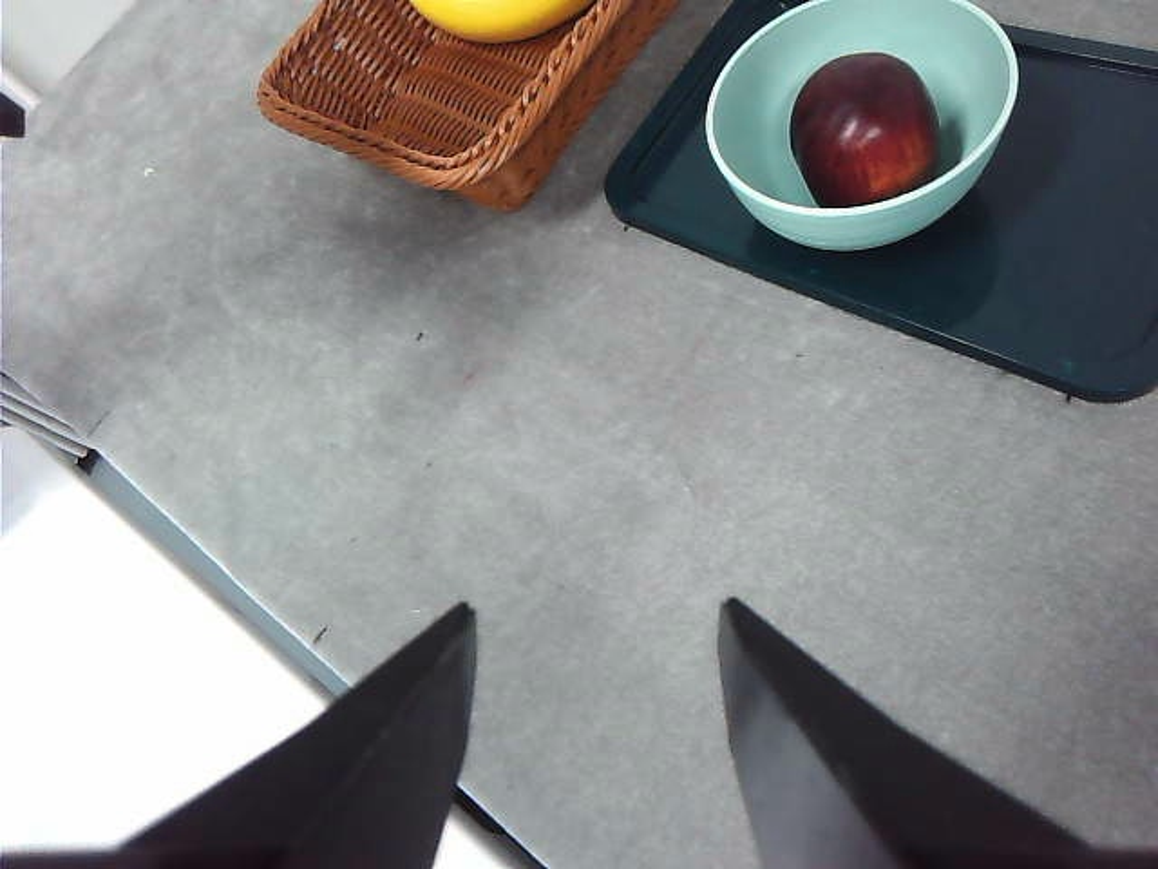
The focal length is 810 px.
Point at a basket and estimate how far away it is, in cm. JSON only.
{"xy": [473, 118], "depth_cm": 47.9}
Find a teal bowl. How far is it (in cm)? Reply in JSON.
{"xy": [959, 49], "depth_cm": 33.4}
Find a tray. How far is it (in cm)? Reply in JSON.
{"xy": [1032, 281], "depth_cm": 33.1}
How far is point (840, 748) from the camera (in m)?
0.080
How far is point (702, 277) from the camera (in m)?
0.390
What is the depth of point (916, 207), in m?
0.304
